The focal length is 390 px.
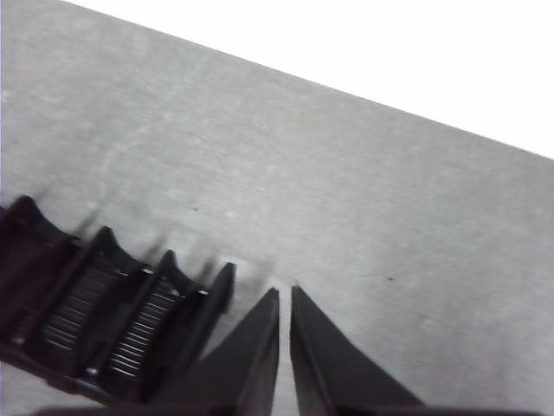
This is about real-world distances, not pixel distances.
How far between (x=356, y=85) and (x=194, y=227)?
34.0cm

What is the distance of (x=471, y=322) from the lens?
16.03 inches

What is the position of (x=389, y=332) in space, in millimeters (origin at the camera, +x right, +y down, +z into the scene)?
(105, 124, 387)

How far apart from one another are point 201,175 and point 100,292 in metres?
0.172

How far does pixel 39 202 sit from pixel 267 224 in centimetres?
24.1

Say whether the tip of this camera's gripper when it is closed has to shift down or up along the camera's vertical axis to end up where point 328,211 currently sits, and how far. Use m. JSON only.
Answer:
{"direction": "up", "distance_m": 0.024}

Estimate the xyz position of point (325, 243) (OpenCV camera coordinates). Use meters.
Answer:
(0.046, 0.042, 0.437)

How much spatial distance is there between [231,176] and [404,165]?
23.6 centimetres

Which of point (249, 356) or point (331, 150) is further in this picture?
point (331, 150)

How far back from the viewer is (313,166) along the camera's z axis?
504 millimetres

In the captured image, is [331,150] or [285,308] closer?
[285,308]

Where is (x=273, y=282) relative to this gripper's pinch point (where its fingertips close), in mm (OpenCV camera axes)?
(-11, 48, 276)

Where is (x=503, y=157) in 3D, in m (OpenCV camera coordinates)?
(0.321, -0.072, 0.574)

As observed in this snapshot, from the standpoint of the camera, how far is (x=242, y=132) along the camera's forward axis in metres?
0.520

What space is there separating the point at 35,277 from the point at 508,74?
1.938 feet

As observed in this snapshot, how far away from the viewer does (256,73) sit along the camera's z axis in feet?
1.970

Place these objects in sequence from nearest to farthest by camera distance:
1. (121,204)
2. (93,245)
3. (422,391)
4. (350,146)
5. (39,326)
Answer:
1. (39,326)
2. (93,245)
3. (422,391)
4. (121,204)
5. (350,146)

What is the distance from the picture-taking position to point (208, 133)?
50.9 cm

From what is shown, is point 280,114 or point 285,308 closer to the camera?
point 285,308

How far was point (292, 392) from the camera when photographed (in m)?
0.341

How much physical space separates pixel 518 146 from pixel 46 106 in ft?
2.160

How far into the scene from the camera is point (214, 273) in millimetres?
395

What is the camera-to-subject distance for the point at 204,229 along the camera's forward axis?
423 mm

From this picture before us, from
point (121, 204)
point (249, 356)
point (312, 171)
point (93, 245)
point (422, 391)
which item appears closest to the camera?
point (249, 356)

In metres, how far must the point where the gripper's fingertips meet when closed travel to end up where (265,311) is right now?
0.021

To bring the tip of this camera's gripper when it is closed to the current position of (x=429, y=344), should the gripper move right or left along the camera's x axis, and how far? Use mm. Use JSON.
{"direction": "right", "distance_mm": 143}

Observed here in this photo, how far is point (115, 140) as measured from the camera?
0.476 meters
